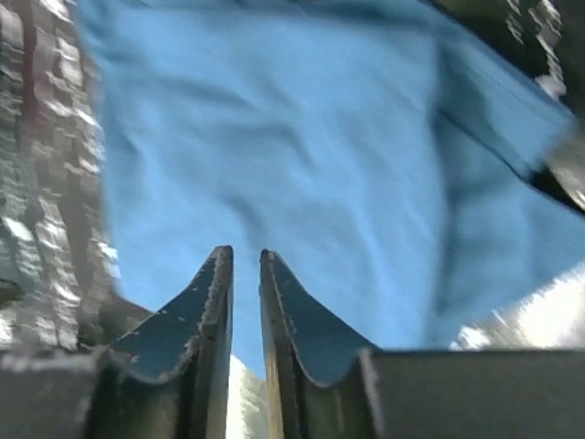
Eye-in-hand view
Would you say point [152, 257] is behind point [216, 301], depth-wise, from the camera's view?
yes
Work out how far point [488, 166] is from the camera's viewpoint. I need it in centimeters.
22.1 centimeters
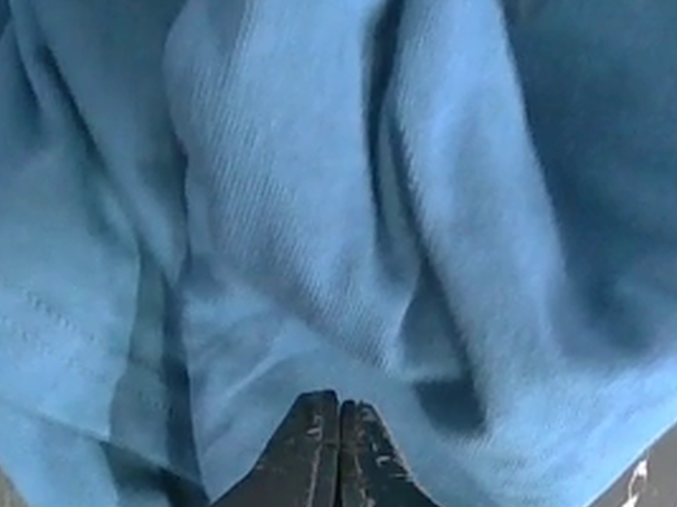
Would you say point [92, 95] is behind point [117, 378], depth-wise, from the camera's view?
no
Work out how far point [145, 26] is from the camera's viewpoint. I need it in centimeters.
15.7 centimeters
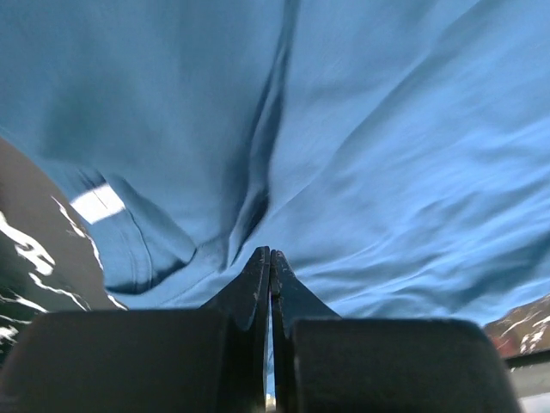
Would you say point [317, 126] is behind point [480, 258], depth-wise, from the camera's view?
no
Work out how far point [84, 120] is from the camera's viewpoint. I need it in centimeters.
13.0 centimeters
